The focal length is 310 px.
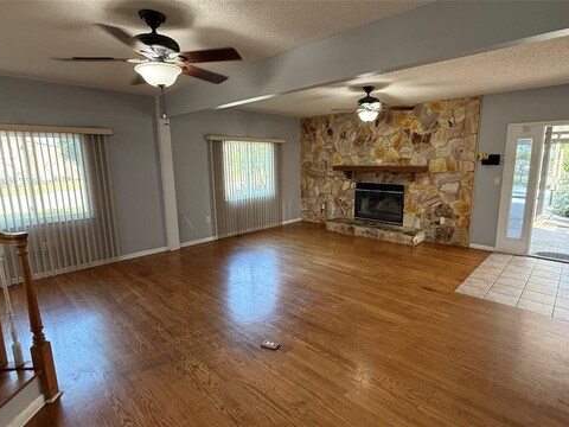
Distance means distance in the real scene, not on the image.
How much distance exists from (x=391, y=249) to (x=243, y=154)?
3.33 metres

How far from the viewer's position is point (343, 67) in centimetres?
246

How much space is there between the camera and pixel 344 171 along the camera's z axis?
21.5ft

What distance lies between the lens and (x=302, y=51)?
2.75 m

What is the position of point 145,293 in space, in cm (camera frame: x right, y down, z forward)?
(-157, 91, 360)

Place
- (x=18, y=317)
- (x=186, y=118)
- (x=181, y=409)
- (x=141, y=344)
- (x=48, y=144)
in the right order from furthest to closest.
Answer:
(x=186, y=118) > (x=48, y=144) > (x=18, y=317) > (x=141, y=344) > (x=181, y=409)

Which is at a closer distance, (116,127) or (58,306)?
(58,306)

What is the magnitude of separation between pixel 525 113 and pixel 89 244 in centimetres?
654

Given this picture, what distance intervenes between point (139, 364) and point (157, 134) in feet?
12.0

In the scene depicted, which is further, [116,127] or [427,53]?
[116,127]

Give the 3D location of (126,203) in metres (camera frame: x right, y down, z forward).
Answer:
(-2.40, -0.15, 4.85)

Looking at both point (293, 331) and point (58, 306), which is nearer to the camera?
point (293, 331)

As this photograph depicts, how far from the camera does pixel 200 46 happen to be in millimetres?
2852

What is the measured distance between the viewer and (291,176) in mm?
7211

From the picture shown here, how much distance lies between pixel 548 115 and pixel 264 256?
4508mm

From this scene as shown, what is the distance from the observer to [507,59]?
2896 mm

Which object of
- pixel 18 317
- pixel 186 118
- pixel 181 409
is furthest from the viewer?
pixel 186 118

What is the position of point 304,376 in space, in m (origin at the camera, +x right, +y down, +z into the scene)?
(0.15, 1.15, 2.16)

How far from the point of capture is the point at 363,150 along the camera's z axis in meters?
6.23

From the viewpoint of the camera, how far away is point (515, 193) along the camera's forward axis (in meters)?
4.44

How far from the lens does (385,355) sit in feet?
7.67

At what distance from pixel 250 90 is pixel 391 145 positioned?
11.3ft

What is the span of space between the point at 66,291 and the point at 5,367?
1833mm
